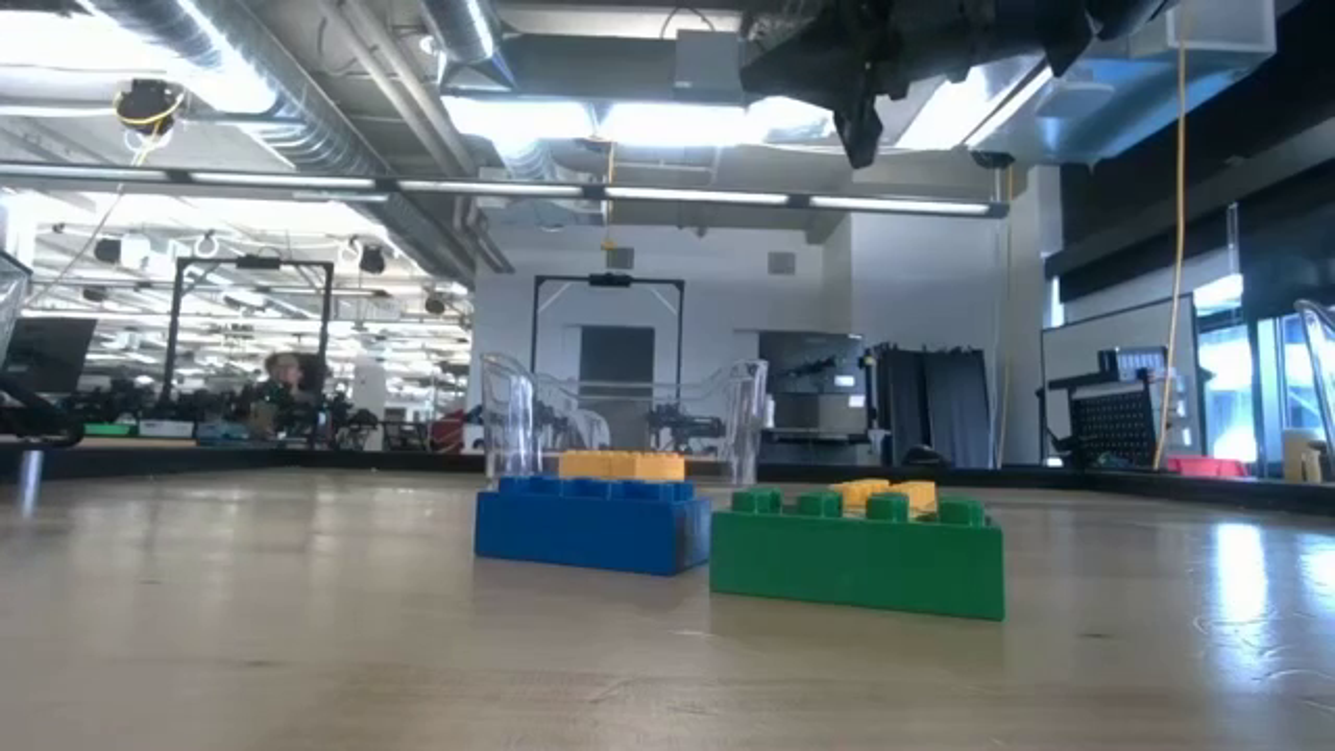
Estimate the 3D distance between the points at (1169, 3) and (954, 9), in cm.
15.5
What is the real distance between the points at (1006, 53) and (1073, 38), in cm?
3.7
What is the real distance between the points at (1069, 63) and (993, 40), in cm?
5.4
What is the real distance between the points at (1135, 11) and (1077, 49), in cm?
5.0
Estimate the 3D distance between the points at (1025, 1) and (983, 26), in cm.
3.1
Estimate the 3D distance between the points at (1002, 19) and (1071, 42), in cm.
4.8
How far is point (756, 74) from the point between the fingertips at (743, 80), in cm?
1.1
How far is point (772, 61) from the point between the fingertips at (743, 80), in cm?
2.2
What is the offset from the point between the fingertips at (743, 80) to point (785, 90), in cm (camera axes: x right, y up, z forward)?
2.7, -0.8, -0.4
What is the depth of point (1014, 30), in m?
0.425
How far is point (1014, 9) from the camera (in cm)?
41.8
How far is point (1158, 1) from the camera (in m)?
0.431
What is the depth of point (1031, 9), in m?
0.419
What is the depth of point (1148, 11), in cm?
43.9
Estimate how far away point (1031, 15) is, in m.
0.421
